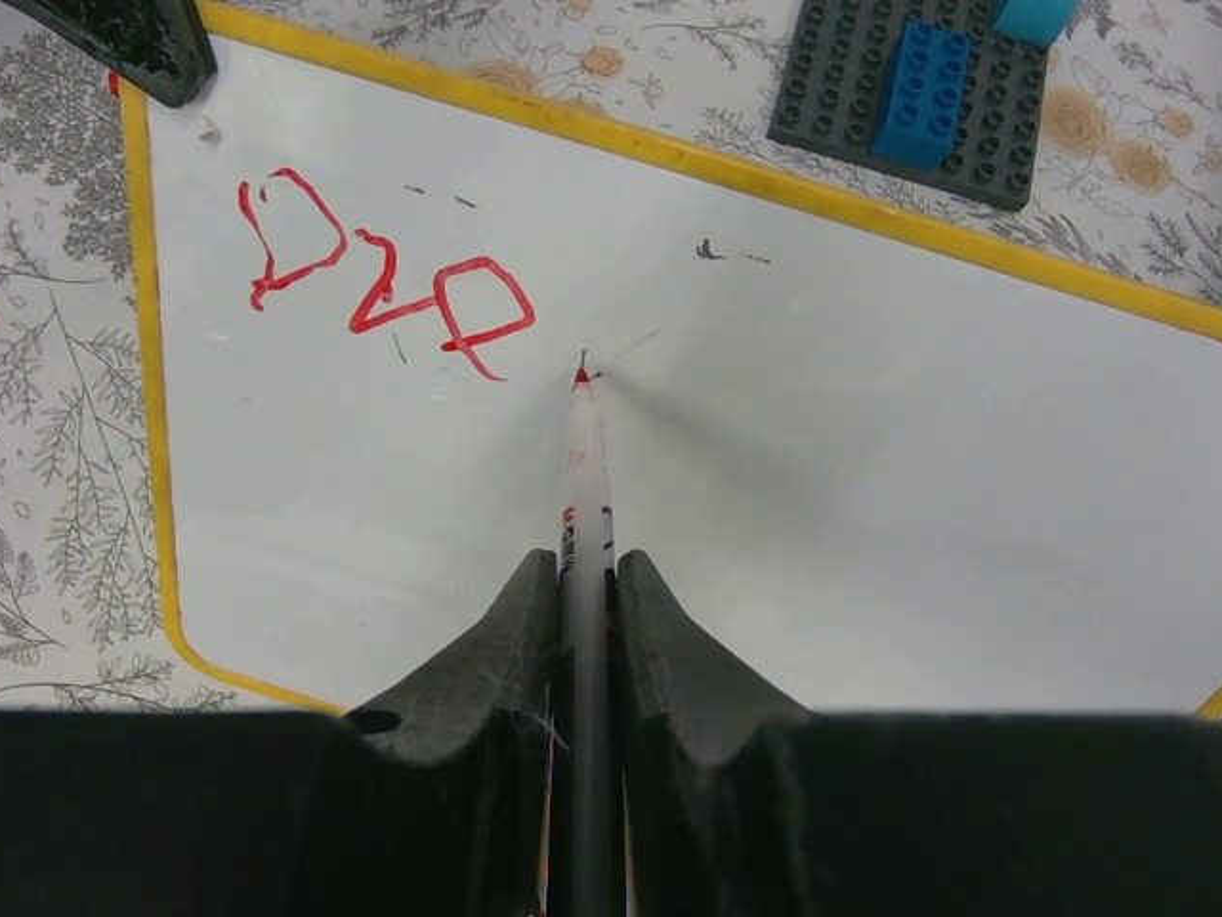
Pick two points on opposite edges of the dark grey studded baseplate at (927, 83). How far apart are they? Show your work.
True size ~ 12.5 cm
Endpoints: (792, 43), (1038, 117)
Size in pixels = sqrt((1038 - 792)**2 + (117 - 43)**2) = 257 px
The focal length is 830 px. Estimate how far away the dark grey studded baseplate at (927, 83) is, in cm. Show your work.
Distance = focal length * true size / size in pixels = 830 * 12.5 / 257 = 40.4 cm
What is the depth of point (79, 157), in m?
0.365
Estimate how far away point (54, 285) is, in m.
0.346
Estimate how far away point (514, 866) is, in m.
0.073
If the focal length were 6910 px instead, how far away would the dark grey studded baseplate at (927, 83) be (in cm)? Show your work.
Distance = focal length * true size / size in pixels = 6910 * 12.5 / 257 = 336.1 cm
